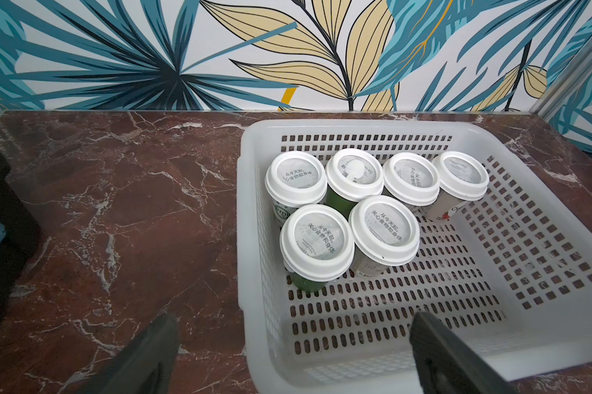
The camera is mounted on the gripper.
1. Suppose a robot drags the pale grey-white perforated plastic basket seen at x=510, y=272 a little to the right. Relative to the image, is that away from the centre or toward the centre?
away from the centre
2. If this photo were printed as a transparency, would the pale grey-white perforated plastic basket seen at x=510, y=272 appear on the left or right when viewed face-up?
right
